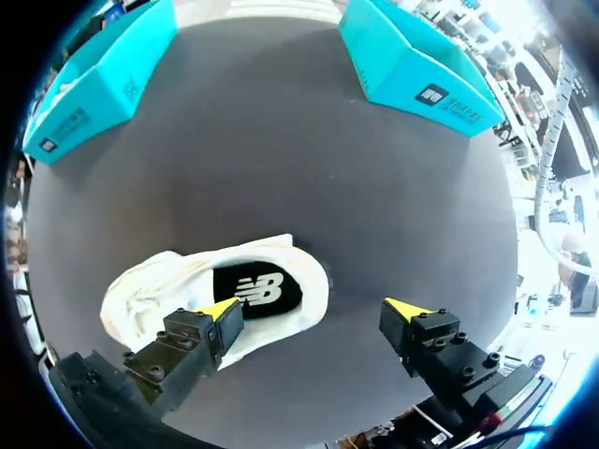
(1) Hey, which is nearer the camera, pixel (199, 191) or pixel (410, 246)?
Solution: pixel (199, 191)
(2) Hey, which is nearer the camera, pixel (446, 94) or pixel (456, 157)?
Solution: pixel (446, 94)
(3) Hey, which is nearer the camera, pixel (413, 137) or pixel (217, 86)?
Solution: pixel (217, 86)
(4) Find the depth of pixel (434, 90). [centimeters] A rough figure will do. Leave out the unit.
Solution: 23
